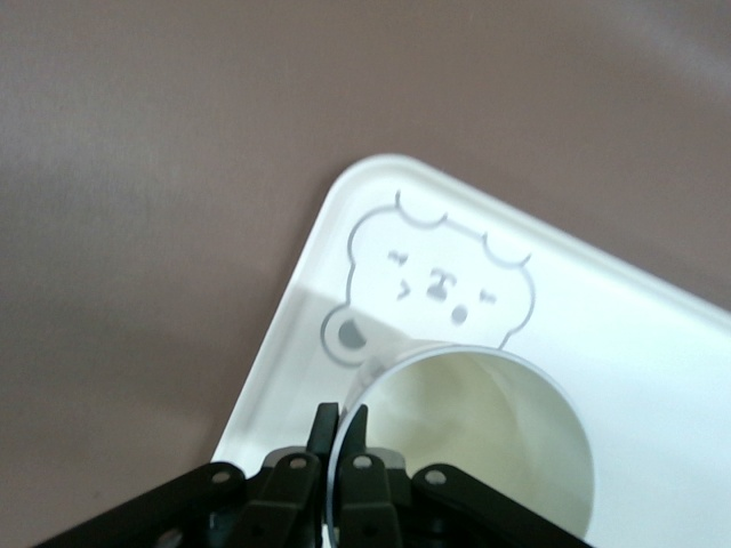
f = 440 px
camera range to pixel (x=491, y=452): 18.8 cm.
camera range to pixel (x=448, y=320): 22.6 cm.
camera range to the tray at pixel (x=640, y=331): 24.2 cm.
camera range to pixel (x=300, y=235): 21.8 cm.
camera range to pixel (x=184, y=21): 20.9 cm.
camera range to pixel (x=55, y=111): 20.2 cm.
